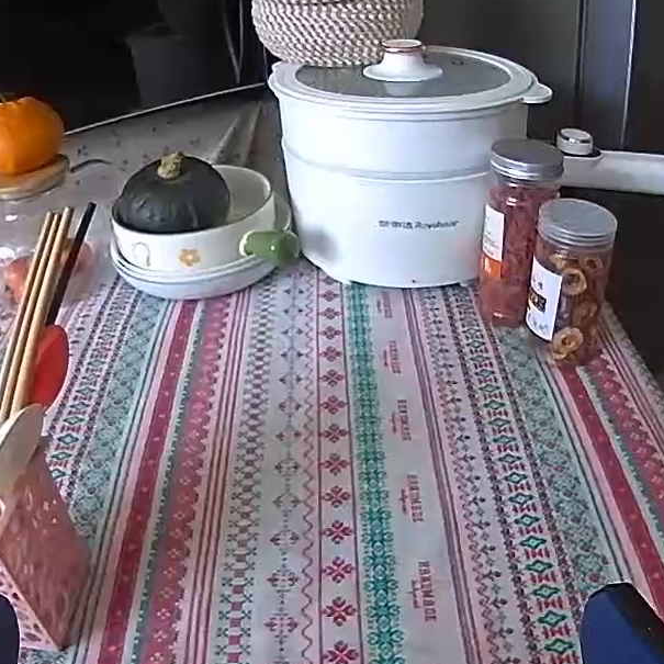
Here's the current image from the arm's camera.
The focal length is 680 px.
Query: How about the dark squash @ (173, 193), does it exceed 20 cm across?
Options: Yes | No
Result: No
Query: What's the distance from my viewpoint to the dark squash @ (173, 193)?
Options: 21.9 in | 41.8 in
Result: 21.9 in
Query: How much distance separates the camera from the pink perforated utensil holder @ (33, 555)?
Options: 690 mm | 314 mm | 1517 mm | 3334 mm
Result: 314 mm
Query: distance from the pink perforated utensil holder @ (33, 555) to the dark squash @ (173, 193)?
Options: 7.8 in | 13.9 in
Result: 13.9 in
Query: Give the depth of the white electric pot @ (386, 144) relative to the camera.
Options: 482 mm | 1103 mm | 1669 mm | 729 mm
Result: 482 mm
